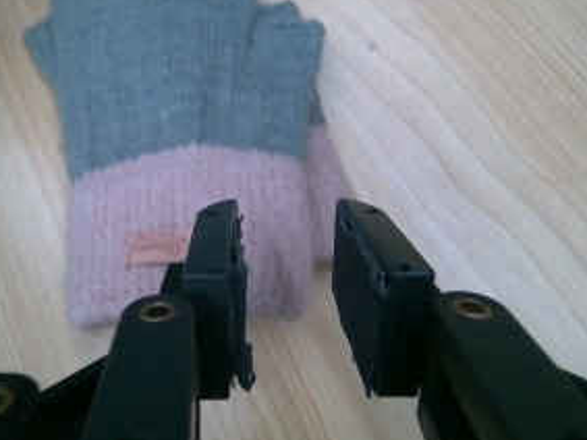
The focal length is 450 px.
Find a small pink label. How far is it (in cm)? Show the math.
Pixel: (156, 248)
Endpoints: (157, 230), (159, 263)
Apparent size = √((159 - 157)² + (263 - 230)²) = 33 px
True size ≈ 1.2 cm
Distance from the camera = focal length × true size / apparent size = 450 × 1.2 / 33 = 16.4 cm
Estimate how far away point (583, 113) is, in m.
0.180
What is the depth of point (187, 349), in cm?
6.1
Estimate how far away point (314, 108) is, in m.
0.182
